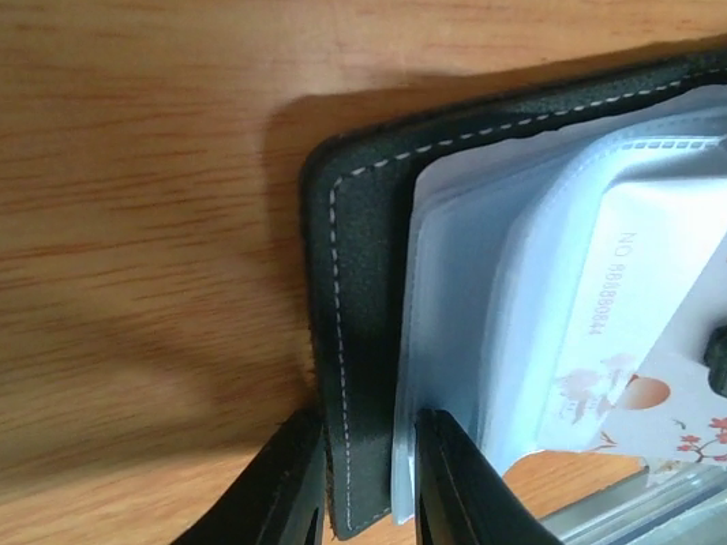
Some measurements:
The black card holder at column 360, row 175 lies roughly 5 cm from the fingertips.
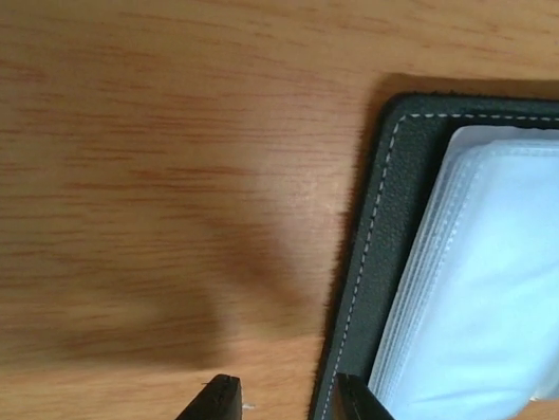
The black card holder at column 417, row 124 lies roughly 6 cm from the fingertips.
